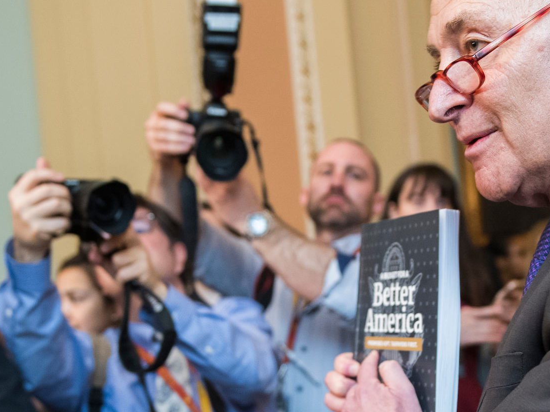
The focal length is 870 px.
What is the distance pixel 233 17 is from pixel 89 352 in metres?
0.91

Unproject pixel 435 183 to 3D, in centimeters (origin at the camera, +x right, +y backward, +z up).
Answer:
(49, -262, 7)

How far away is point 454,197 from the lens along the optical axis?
2.68 meters

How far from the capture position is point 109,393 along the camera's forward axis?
6.86 ft

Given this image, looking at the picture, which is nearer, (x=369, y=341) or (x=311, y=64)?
(x=369, y=341)

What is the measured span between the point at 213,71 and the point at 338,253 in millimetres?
559

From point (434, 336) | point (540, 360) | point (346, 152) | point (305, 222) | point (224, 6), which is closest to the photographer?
point (540, 360)

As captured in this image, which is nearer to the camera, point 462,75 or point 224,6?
point 462,75

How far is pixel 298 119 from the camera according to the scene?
3.77m

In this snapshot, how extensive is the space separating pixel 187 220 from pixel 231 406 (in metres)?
0.49

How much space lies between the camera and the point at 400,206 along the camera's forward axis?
268 centimetres

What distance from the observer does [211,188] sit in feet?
8.10

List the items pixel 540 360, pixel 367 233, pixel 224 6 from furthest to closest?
pixel 224 6 → pixel 367 233 → pixel 540 360

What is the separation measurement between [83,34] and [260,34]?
2.46ft

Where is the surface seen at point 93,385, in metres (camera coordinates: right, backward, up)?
(-0.43, -2.12, -0.43)

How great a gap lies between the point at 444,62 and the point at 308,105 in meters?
2.73

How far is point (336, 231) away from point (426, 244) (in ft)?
5.50

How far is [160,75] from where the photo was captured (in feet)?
12.4

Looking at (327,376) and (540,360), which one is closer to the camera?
(540,360)

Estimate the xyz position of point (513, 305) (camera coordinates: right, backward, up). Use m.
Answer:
(0.65, -2.32, -0.27)

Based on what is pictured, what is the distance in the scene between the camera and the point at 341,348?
2.23 meters

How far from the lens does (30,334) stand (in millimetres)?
1946

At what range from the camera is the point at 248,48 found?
12.5 feet
